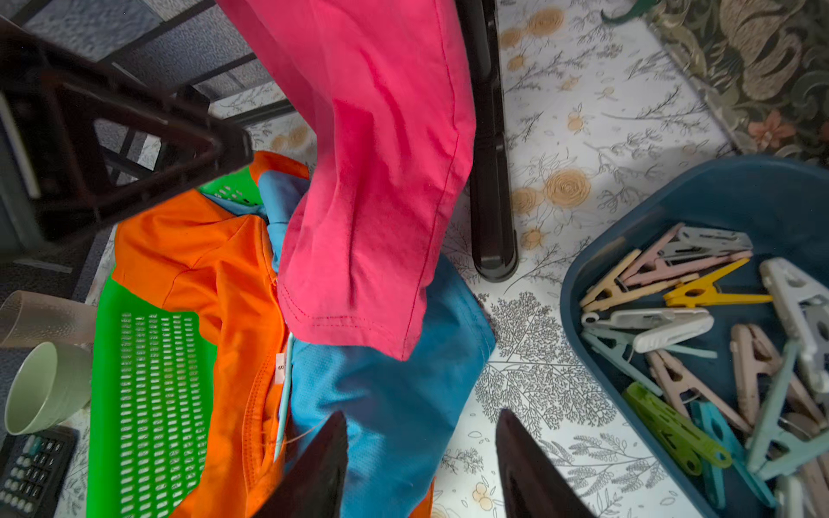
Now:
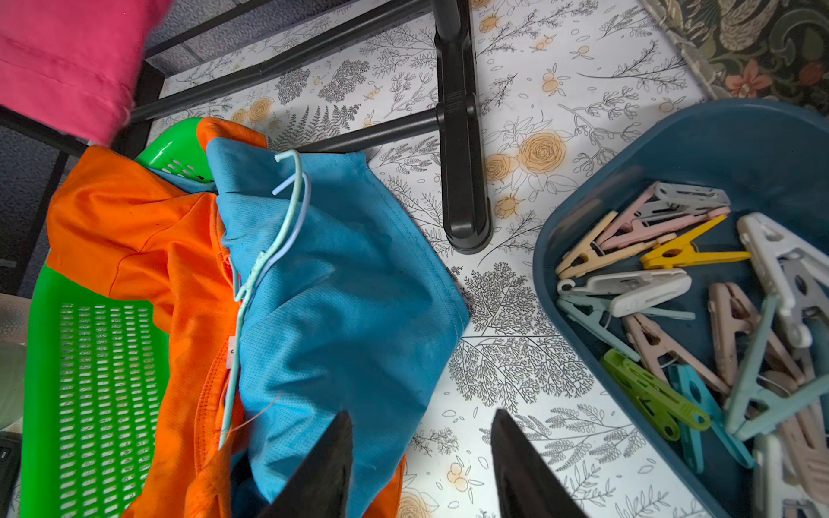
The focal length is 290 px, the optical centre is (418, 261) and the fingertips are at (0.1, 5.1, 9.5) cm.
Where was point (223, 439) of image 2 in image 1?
[278, 450]
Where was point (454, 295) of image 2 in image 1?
[480, 321]
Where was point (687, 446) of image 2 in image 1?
[709, 482]
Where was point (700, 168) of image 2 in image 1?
[723, 212]
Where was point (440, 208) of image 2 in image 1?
[468, 237]
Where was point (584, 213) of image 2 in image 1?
[609, 250]
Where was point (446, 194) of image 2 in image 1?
[477, 225]
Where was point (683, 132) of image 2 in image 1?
[709, 181]
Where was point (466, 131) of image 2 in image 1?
[495, 167]
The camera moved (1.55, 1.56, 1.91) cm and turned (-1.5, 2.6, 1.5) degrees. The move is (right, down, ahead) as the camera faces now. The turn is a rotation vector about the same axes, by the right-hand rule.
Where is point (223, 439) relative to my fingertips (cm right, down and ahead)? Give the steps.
Same point in image 1: (278, 450)
Lens distortion: small
With the camera's turn undone = (278, 450) rotated by (1.5, -2.6, -1.5) degrees = (269, 447)
Parallax in x = 269 - 223 = 46 px
Pixels from centre = 269 - 418 = -149 px
Depth = (focal length * move right - pixels from centre * move ahead) / parallax = (290 * 1.55 - (-149) * 1.91) / 46 = (449.5 - (-284.59)) / 46 = 734.09 / 46 = 16.0 cm
Right of the camera ≈ -10.8 cm
Down from the camera ≈ 9.2 cm
Offset = (right, down, depth) - fingertips = (-10.8, 9.2, 16.0) - (0.1, 5.1, 9.5) = (-10.9, 4.1, 6.5) cm
Is that point where the fingertips would close? no
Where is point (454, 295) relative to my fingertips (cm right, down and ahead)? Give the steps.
Same point in image 1: (480, 321)
Lens distortion: small, but non-square pixels can throw off triangulation
Depth ≈ 24.7 cm
Right of the camera = (x - centre x) * depth / focal length = (454 - 418) * 24.7 / 290 = 3.1 cm
Down from the camera = (y - centre y) * depth / focal length = (295 - 261) * 24.7 / 290 = 2.9 cm
Offset = (right, down, depth) - fingertips = (3.1, 2.9, 24.7) - (0.1, 5.1, 9.5) = (3.0, -2.2, 15.2) cm
Is that point where the fingertips would close? no
